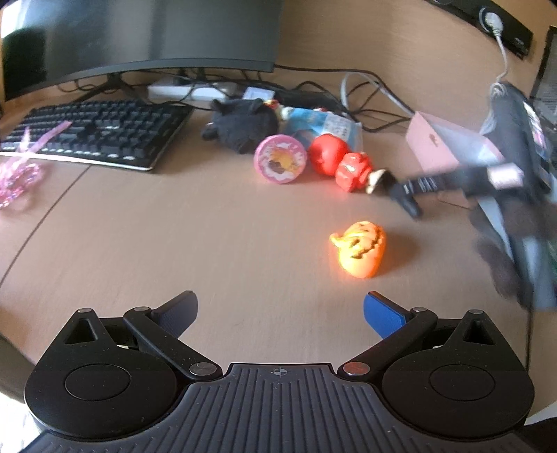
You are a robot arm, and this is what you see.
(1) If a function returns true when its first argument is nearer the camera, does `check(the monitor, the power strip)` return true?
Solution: yes
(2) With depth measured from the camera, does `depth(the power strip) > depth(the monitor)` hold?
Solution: yes
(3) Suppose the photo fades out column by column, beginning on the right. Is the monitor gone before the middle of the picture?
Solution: no
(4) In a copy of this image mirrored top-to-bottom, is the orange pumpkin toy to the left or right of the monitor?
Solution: right
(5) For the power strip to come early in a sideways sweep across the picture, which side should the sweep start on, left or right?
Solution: left
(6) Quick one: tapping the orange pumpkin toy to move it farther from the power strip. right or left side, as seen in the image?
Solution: left
